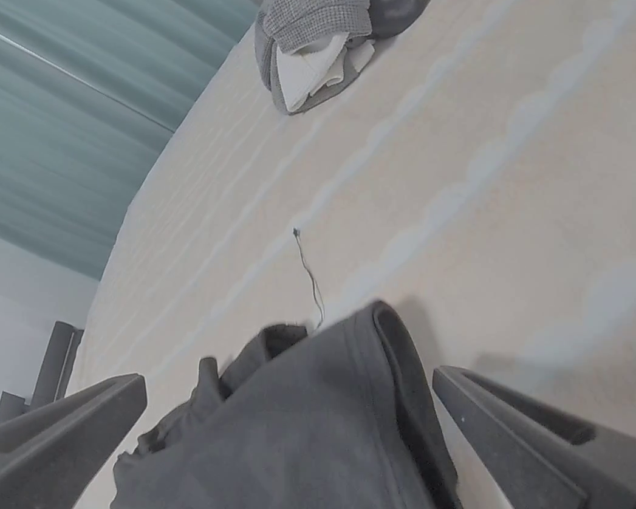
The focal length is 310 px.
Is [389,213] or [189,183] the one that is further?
[189,183]

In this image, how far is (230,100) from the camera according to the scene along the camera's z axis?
1.933 ft

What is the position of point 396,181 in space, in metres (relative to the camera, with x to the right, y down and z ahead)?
(0.044, -0.040, 0.172)

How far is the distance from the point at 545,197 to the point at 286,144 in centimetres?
23.7

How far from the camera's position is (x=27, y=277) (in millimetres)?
1823

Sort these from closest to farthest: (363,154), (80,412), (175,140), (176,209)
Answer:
(80,412), (363,154), (176,209), (175,140)

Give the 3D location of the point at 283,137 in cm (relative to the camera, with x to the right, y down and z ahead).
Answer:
(-3.4, -11.8, 30.5)

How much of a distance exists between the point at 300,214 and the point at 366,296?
0.307 ft

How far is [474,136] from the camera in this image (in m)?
0.14

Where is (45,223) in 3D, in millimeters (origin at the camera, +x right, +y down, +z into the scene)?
(-1920, -174, 1742)

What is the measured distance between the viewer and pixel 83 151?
1.45 m

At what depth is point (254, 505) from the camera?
0.13m

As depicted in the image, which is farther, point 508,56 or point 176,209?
point 176,209

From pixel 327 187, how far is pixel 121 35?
5.121 feet

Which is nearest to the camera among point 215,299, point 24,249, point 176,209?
point 215,299

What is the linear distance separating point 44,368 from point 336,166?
2590 millimetres

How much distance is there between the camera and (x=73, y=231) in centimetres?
185.2

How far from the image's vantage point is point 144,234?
28.24 inches

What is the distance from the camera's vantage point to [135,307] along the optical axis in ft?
1.65

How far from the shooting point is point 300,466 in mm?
127

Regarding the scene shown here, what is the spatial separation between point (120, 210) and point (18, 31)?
123.6 cm

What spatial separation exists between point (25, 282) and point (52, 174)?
981 millimetres

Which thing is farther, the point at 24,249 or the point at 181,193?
the point at 24,249
